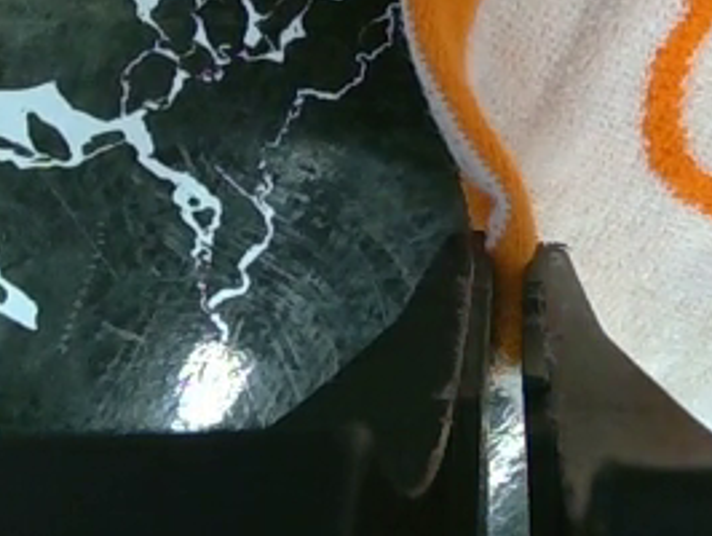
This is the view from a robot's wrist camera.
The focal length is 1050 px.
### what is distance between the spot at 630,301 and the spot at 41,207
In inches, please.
It comes to 3.7 in.

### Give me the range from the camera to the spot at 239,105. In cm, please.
The spot at 239,105 sits about 15.2 cm away.

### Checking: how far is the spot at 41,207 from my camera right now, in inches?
I'd say 6.3 in.

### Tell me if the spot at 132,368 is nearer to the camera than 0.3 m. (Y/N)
Y.

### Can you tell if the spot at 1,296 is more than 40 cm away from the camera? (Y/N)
N.

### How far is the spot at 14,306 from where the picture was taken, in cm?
Roughly 17.1 cm from the viewpoint.

